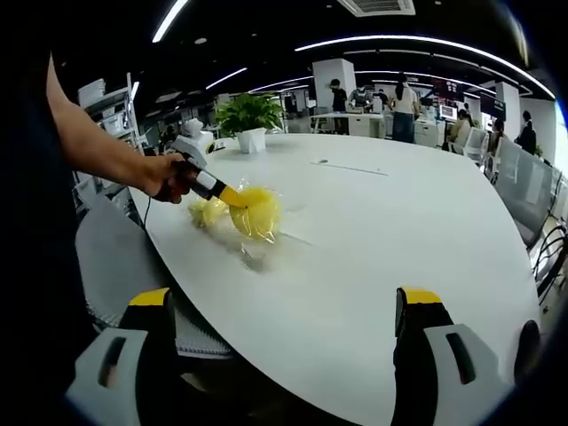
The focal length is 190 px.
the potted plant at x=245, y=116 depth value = 80.1 cm
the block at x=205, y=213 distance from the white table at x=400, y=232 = 40.3 cm
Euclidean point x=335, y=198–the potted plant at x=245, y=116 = 63.3 cm
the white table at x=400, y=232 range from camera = 29.6 cm
